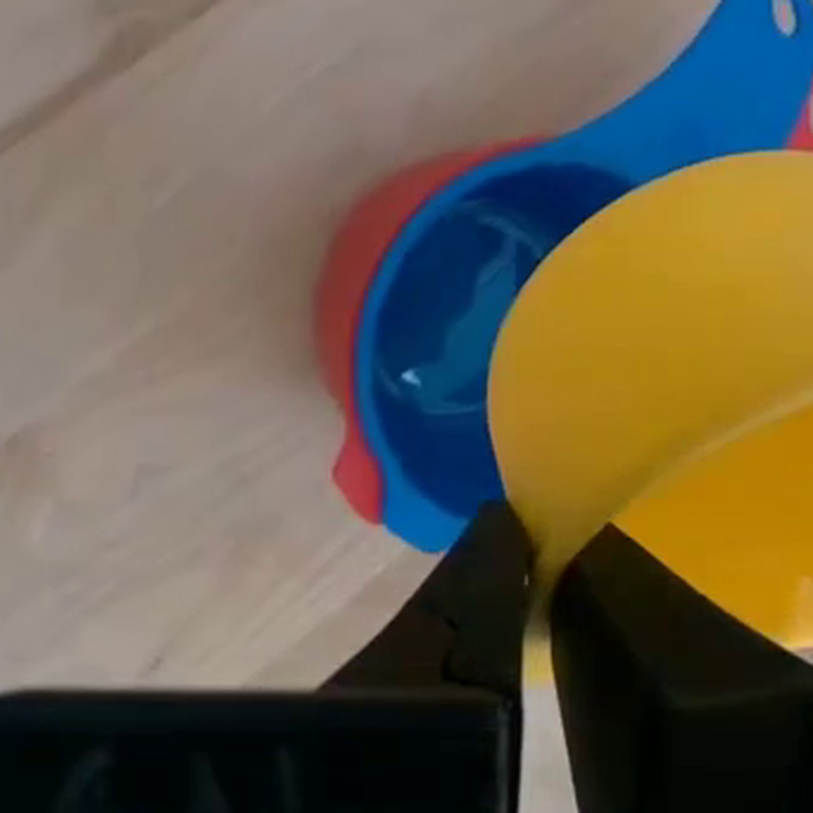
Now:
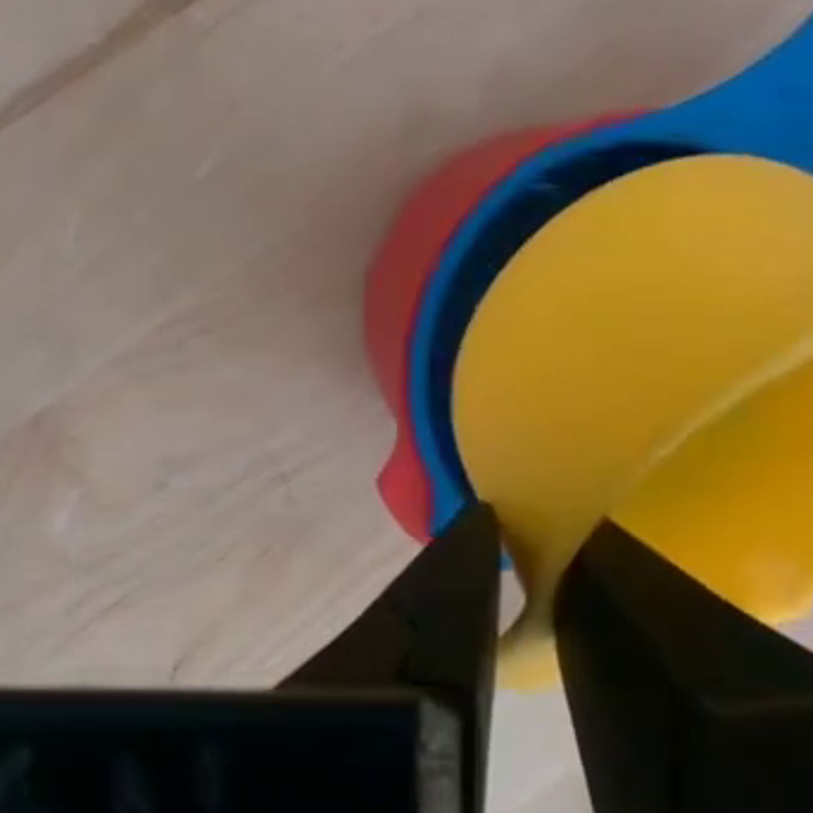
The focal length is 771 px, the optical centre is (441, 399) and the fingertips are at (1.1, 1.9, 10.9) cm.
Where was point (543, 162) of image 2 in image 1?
[465, 184]
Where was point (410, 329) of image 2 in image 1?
[353, 338]
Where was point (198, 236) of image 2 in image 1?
[157, 263]
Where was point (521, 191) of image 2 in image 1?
[448, 209]
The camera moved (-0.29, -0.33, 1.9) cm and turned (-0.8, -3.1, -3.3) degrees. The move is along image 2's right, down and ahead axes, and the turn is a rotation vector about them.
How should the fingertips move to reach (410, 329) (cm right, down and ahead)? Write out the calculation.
Same point in image 1: (353, 338)
Lens distortion: small
Corrected for the turn = (353, 338) rotated by (0.8, 3.1, 3.3) degrees = (399, 324)
Shift in x = 399 − 410 = -11 px
Pixels from centre = 399 − 441 = -42 px
Depth = (focal length × move right − pixels from centre × move ahead) ÷ shift = (771 × (-0.29) − (-42) × 1.9) ÷ (-11) = (-223.59 − (-79.8)) ÷ (-11) = -143.79 ÷ (-11) = 13.1 cm
Right of the camera = (x − centre x) × depth ÷ focal length = (410 − 441) × 13.1 ÷ 771 = -0.5 cm
Down from the camera = (y − centre y) × depth ÷ focal length = (329 − 399) × 13.1 ÷ 771 = -1.2 cm
Offset = (right, down, depth) − fingertips = (-0.5, -1.2, 13.1) − (1.1, 1.9, 10.9) = (-1.6, -3.1, 2.2) cm
Would the fingertips close on that exact spot? no
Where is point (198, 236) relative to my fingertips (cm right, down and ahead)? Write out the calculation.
Same point in image 1: (157, 263)
Lens distortion: small
Corrected for the turn = (157, 263) rotated by (0.8, 3.1, 3.3) degrees = (211, 240)
Shift in x = 211 − 198 = 13 px
Pixels from centre = 211 − 441 = -230 px
Depth = (focal length × move right − pixels from centre × move ahead) ÷ shift = (771 × (-0.29) − (-230) × 1.9) ÷ 13 = (-223.59 − (-437)) ÷ 13 = 213.41 ÷ 13 = 16.4 cm
Right of the camera = (x − centre x) × depth ÷ focal length = (198 − 441) × 16.4 ÷ 771 = -5.2 cm
Down from the camera = (y − centre y) × depth ÷ focal length = (236 − 399) × 16.4 ÷ 771 = -3.5 cm
Offset = (right, down, depth) − fingertips = (-5.2, -3.5, 16.4) − (1.1, 1.9, 10.9) = (-6.3, -5.4, 5.5) cm
Would the fingertips close on that exact spot? no
